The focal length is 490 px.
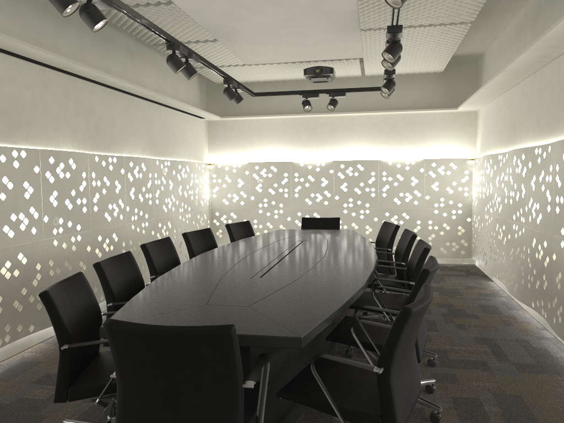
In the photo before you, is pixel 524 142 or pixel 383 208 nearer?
pixel 524 142

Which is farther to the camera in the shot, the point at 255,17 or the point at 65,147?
the point at 65,147

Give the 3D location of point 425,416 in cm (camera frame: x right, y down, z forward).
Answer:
(71, 101, 241)

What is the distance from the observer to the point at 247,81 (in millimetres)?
6571

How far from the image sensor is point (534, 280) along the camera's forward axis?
3.83 m

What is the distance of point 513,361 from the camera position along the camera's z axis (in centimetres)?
310

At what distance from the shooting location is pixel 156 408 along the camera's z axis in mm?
1515

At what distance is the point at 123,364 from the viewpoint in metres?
1.53

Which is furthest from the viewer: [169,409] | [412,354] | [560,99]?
[560,99]

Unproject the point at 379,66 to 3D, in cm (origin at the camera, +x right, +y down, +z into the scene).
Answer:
(116, -173, 582)

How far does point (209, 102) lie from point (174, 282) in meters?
5.00

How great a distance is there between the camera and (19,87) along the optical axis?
337 centimetres

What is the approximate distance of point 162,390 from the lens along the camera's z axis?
150 centimetres

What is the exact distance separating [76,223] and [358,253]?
227 cm

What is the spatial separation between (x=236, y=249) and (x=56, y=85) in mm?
1878

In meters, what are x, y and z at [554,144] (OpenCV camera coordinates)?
(1.89, -0.47, 3.40)

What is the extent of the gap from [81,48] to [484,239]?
4.61m

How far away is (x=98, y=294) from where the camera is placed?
424 cm

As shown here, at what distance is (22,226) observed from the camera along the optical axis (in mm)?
3408

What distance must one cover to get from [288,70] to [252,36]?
269 cm

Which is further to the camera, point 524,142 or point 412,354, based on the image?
point 524,142

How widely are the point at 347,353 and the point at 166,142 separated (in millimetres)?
3543

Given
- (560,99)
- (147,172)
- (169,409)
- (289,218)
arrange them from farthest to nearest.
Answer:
(289,218) > (147,172) > (560,99) > (169,409)
